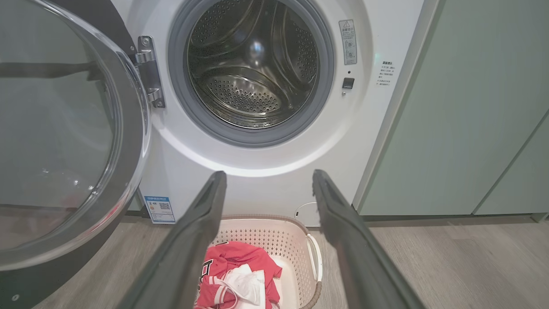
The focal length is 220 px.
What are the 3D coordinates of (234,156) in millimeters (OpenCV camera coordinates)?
(-102, 6, 565)

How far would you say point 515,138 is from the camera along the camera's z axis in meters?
0.558

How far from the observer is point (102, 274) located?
0.583m

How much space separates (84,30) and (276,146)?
0.402 meters

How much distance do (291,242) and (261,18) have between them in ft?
1.716

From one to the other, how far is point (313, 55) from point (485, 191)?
0.699 meters

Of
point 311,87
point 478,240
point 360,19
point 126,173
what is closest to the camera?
point 126,173

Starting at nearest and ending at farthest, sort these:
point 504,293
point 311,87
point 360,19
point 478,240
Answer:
point 360,19 → point 311,87 → point 504,293 → point 478,240

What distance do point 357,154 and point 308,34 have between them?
300 mm

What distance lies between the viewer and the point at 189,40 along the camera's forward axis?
16.08 inches

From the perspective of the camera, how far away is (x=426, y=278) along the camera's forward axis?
24.49 inches

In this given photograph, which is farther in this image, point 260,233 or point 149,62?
point 260,233

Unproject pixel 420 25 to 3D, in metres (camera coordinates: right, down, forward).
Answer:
(0.269, -0.239, 0.394)

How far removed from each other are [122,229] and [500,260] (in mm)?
1223

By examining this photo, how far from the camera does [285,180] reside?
59.1 cm

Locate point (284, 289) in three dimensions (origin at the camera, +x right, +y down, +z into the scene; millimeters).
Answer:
(25, 342, 563)

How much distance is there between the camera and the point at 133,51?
377 mm

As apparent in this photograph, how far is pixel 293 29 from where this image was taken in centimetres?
40.5

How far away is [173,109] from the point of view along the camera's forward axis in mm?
484

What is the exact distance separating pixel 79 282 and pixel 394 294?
79.9cm

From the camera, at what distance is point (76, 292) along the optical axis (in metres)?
0.540

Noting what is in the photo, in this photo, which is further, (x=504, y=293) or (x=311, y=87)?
(x=504, y=293)

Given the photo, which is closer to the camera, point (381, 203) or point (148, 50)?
point (148, 50)
